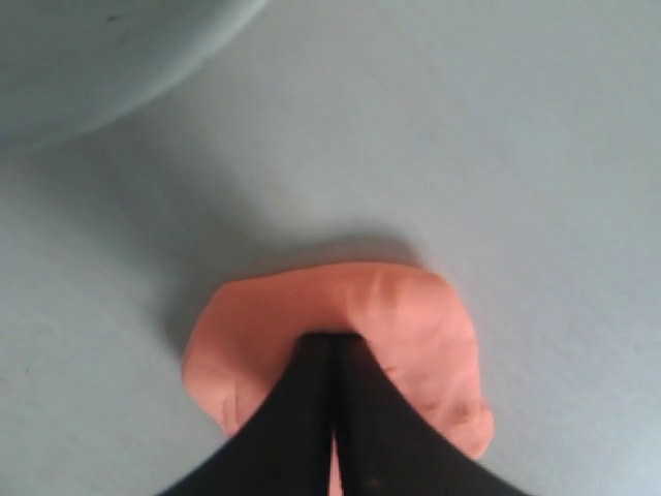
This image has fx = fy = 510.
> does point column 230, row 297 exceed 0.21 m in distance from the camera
nope
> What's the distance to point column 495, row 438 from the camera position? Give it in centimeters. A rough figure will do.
11 cm
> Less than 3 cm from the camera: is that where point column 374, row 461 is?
nope
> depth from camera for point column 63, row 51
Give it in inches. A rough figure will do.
4 in
